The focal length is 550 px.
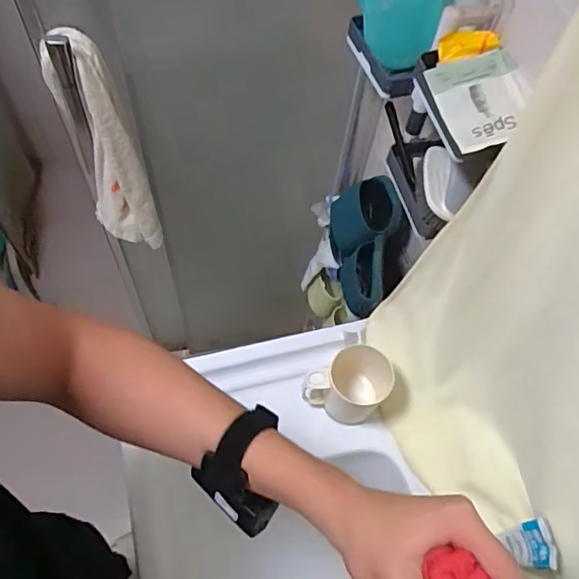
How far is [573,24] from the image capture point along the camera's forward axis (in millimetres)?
377

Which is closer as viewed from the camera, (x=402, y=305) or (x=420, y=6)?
(x=420, y=6)

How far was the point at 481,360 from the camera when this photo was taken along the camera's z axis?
65.8 centimetres

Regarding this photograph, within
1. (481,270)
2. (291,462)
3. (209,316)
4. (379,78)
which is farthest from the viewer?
(209,316)

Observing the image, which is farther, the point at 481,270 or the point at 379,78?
the point at 379,78

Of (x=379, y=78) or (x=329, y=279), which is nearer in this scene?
(x=379, y=78)

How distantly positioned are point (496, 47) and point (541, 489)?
466 mm

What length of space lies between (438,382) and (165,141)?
2.446 ft

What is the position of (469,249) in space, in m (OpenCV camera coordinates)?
(0.196, -0.043, 0.594)

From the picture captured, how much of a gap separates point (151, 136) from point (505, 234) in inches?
31.65

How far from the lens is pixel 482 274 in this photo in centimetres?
59.4

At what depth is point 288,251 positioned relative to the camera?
1.36m

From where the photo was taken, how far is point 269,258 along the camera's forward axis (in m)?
1.37

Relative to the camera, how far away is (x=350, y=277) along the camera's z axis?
3.286ft

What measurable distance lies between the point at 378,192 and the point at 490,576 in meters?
0.62

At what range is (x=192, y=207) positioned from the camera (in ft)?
4.20

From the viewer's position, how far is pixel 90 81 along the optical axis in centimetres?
72.3

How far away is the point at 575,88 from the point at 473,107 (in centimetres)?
12.2

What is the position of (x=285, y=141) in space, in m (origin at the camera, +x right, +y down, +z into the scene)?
(-0.008, -0.305, 1.124)

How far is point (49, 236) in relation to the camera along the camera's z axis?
7.013ft

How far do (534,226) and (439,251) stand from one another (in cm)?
13.2

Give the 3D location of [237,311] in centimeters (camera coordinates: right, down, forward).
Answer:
(-13.8, 5.7, 145.7)

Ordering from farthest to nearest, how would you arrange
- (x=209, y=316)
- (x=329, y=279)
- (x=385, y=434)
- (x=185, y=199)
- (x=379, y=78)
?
(x=209, y=316) → (x=185, y=199) → (x=329, y=279) → (x=385, y=434) → (x=379, y=78)
